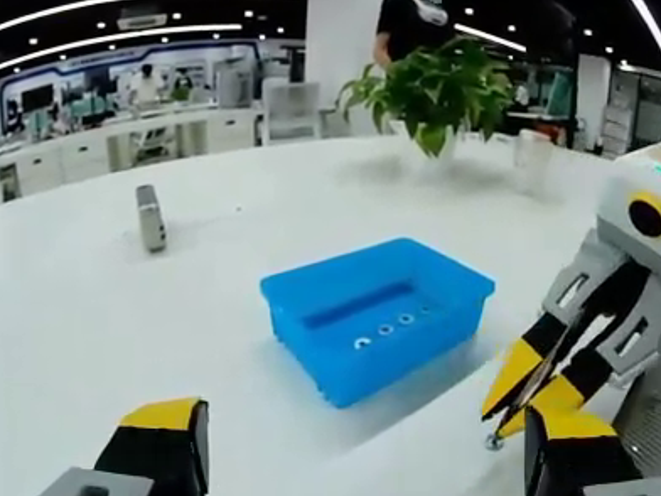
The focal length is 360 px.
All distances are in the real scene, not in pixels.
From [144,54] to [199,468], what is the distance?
5663 millimetres

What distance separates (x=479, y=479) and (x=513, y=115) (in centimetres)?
186.9

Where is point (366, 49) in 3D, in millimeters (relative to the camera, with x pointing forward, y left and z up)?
(2677, -272, 1678)

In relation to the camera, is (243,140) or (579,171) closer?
(579,171)

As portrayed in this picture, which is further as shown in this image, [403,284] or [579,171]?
[579,171]

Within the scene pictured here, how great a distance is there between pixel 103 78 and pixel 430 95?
517.6 centimetres

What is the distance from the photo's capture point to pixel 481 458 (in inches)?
7.28

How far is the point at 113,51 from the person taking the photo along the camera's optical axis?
3.96m

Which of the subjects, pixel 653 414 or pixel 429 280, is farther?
pixel 429 280

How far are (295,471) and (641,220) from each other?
23.7 cm

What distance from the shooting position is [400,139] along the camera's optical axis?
4.285 feet

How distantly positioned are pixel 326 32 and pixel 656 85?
485.4cm

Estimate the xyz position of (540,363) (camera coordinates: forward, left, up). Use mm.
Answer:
(157, -109, -63)

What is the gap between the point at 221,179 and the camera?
77.9 centimetres

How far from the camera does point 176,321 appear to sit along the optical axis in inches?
12.69

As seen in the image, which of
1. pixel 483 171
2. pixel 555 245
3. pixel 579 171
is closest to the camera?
pixel 555 245

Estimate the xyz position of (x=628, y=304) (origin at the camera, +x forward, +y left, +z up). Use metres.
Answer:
(0.144, -0.162, -0.034)

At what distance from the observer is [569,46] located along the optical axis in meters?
1.40

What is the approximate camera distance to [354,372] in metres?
0.22

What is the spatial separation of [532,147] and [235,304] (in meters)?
0.63

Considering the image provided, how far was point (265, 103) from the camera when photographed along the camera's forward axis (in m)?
2.61

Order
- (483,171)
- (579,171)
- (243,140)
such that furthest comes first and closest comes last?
(243,140), (579,171), (483,171)

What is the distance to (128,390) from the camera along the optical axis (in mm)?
237
